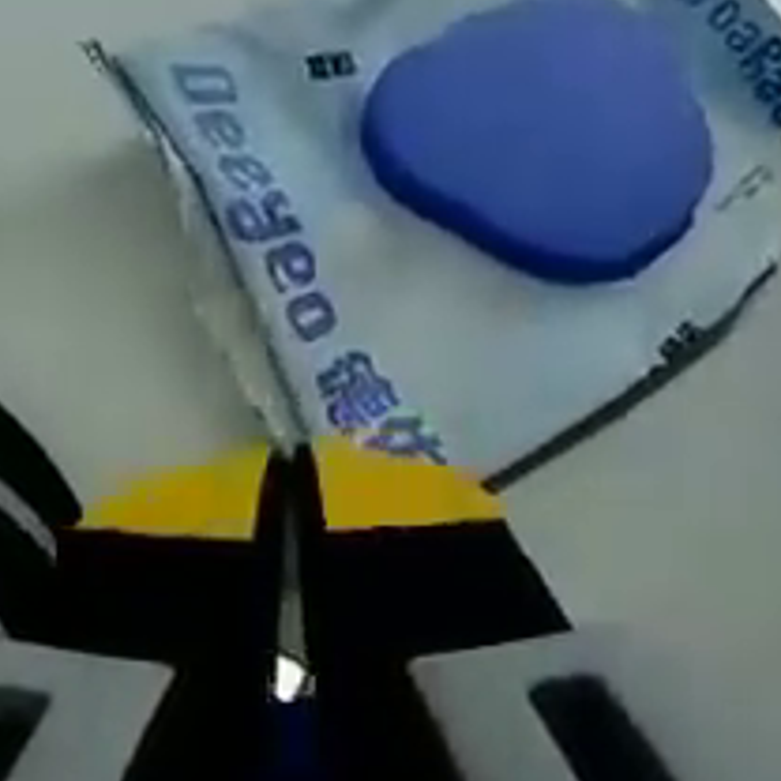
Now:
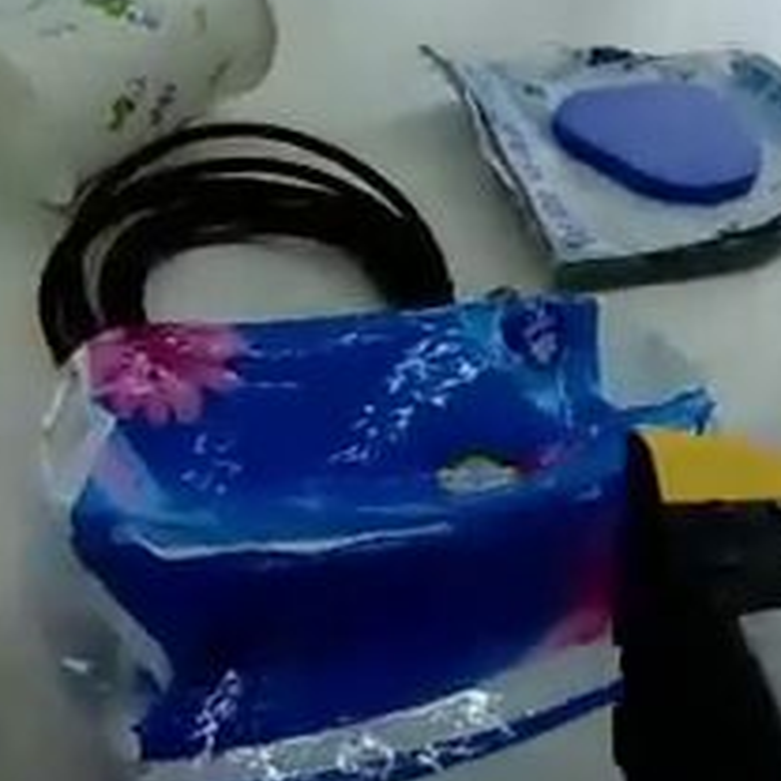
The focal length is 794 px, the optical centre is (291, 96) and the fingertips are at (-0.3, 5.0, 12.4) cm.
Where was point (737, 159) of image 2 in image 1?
[680, 172]
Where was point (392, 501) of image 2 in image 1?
out of view
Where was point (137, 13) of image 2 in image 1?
out of view
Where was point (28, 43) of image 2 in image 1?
out of view
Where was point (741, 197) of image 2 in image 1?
[679, 242]
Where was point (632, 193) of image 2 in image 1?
[496, 272]
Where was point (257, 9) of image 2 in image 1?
out of view
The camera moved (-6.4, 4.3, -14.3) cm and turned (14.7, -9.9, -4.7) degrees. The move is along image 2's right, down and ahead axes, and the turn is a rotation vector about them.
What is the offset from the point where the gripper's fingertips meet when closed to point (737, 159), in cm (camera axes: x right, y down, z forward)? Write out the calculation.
Match in image 1: (680, 172)
Lens distortion: significant, but it mostly cancels in the depth
Without the rotation = (680, 172) rotated by (-14.7, 9.9, 4.7) degrees = (887, 455)
Disparity in y = 455 - 159 = 296 px
Pixels from centre = 455 - 96 = 359 px
Depth = (focal length * move down - pixels from centre * move ahead) / disparity = (794 * 4.3 - 359 * (-14.3)) / 296 = (3414.2 - (-5133.7)) / 296 = 8547.9 / 296 = 28.9 cm
Right of the camera ~ 18.4 cm
Down from the camera ~ 2.6 cm
From the fingertips = (right, down, depth) - fingertips = (18.4, 2.6, 28.9) - (-0.3, 5.0, 12.4) = (18.7, -2.4, 16.5) cm
Is that point where the fingertips would close? no
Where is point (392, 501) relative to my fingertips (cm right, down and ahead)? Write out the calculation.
Match in image 1: out of view, so can't triangulate
Depth ~ 14.0 cm
Right of the camera ~ 2.0 cm
Down from the camera ~ 7.9 cm
From the fingertips = (right, down, depth) - fingertips = (2.0, 7.9, 14.0) - (-0.3, 5.0, 12.4) = (2.3, 2.9, 1.6) cm
Is that point where the fingertips would close? no
